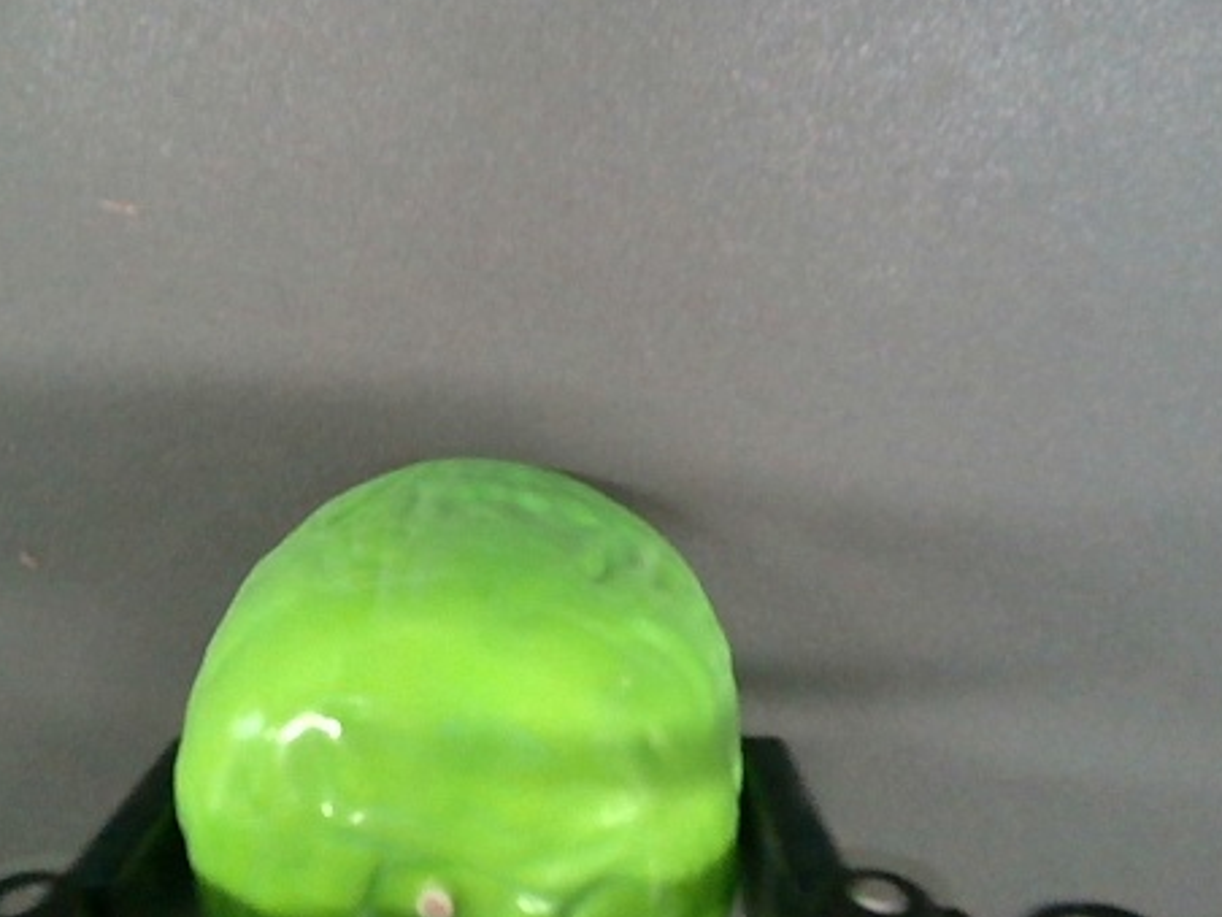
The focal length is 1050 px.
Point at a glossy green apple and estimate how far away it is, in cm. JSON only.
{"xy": [460, 756], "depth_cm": 11.0}
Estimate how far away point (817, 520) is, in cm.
17.3
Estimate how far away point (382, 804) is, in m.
0.110
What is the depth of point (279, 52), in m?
0.167
